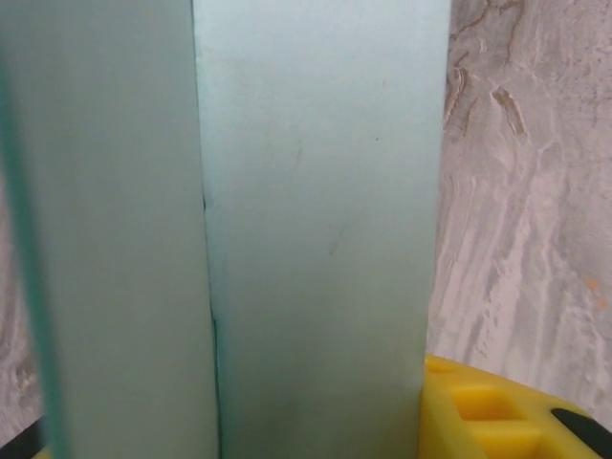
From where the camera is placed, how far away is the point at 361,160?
6.1 cm

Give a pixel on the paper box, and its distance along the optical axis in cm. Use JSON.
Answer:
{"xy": [316, 239], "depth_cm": 6.2}

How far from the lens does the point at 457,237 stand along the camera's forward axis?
0.524ft

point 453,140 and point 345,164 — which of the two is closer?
point 345,164

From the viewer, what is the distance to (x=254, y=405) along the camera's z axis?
66mm

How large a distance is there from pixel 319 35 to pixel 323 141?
0.052 ft

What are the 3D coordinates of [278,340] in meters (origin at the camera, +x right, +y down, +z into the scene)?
(-0.005, 0.019, 0.064)

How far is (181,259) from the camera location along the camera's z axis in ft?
0.18

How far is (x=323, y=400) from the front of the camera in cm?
6.7

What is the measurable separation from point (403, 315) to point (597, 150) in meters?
0.13

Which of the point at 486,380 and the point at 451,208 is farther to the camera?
the point at 451,208

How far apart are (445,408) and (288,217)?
1.63 inches

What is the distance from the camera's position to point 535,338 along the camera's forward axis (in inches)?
5.46

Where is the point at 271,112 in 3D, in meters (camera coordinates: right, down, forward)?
(-0.006, -0.018, 0.058)

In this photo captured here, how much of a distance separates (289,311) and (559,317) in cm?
12.2

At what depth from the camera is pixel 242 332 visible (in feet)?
0.21

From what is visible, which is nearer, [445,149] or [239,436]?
[239,436]

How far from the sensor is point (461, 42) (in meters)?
0.18
